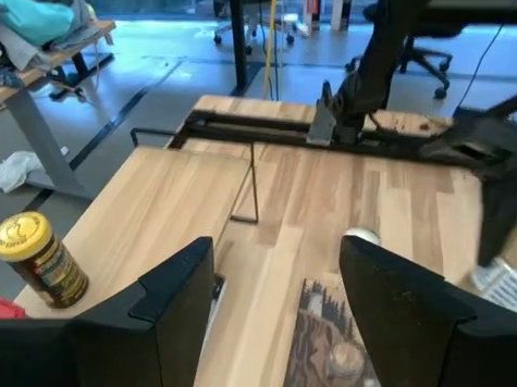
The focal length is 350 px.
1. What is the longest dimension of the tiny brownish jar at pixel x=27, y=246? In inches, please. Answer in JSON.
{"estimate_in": 4.5}
